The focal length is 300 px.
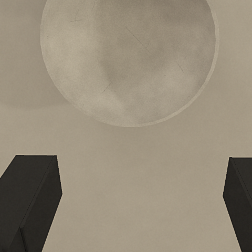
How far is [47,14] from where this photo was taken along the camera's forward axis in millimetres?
237

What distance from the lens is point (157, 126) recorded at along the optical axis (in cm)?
33.0

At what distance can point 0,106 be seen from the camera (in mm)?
330

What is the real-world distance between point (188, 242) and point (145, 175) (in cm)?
12.9

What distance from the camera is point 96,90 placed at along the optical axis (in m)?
0.290

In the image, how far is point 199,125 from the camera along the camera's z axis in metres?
0.327

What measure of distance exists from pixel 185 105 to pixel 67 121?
0.136 meters

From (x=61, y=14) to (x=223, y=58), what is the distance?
6.10 inches

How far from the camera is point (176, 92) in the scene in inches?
10.97

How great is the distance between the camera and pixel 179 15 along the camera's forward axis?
263mm

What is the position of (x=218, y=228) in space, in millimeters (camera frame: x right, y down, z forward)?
(123, 136, 398)

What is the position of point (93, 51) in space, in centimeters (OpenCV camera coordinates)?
(-3.1, -7.1, 29.0)

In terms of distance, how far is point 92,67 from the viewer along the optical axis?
0.291 m

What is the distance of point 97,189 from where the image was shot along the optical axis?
14.87 inches

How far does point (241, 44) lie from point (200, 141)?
0.112 meters

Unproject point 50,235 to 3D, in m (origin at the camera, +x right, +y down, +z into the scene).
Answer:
(-0.104, 0.150, 0.421)
